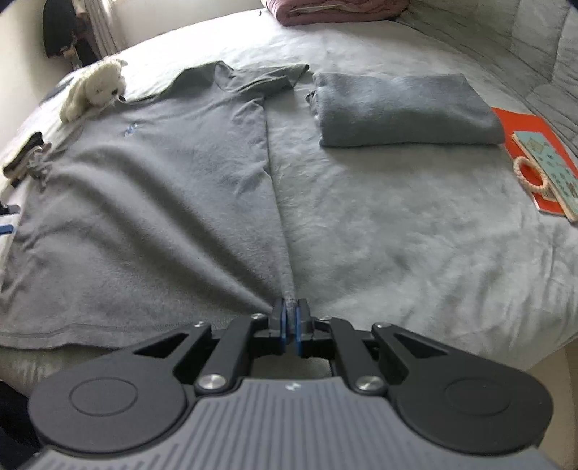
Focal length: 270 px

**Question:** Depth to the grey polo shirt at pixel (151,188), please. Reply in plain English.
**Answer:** Looks like 28.6 centimetres.

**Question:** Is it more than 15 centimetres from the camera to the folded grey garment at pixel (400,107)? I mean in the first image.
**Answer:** Yes

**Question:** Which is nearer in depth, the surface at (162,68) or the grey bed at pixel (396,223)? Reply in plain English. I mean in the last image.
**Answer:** The grey bed at pixel (396,223) is nearer.

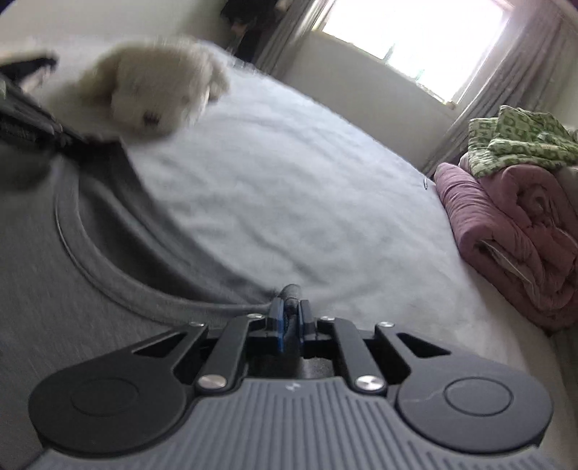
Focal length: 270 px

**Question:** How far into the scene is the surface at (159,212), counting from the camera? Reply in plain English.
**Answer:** About 19.1 centimetres.

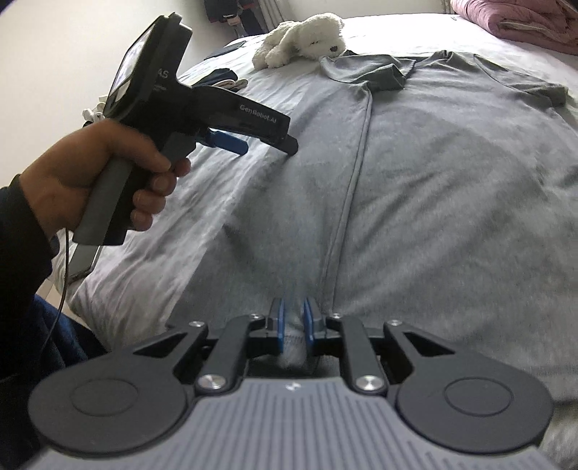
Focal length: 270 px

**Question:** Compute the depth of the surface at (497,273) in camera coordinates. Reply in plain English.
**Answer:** About 12.7 centimetres from the camera.

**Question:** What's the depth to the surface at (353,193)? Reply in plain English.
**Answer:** 20.8 centimetres, roughly.

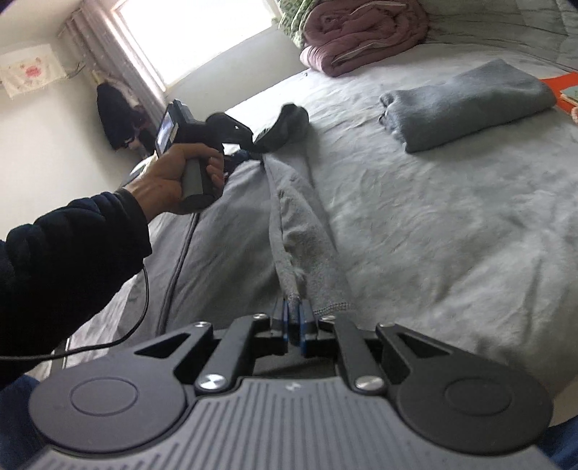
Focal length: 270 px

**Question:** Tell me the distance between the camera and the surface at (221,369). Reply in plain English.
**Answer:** Estimated at 6.0 centimetres.

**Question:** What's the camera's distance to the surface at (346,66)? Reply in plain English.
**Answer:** It's roughly 83.4 centimetres from the lens.

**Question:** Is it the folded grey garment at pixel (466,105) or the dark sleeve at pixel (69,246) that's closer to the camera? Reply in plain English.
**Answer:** The dark sleeve is nearer the lens.

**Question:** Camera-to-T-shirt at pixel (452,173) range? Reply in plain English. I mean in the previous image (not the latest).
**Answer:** I'd estimate 18.5 centimetres.

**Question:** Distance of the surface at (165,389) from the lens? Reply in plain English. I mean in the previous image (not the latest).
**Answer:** Roughly 5.1 centimetres.

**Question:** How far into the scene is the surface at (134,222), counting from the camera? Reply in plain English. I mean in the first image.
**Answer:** It's roughly 26.1 centimetres from the lens.

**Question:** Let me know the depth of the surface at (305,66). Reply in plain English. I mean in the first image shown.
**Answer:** About 41.6 centimetres.

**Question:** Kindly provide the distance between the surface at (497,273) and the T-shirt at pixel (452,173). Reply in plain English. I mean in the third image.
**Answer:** About 9.4 centimetres, straight-line.

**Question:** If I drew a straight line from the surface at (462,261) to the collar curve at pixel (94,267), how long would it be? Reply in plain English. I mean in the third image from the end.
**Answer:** ~58.5 centimetres

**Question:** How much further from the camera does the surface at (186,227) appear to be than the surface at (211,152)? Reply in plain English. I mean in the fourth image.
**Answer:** About 9.4 centimetres further away.

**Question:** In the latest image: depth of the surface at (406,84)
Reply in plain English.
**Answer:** Roughly 46.8 centimetres from the viewpoint.

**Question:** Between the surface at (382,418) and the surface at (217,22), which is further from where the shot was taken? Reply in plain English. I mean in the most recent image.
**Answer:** My answer is the surface at (217,22).

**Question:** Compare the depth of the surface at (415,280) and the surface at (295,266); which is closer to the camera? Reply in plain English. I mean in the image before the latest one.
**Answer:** Looks like the surface at (415,280).

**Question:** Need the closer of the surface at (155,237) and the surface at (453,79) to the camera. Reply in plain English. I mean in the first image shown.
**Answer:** That's the surface at (155,237).

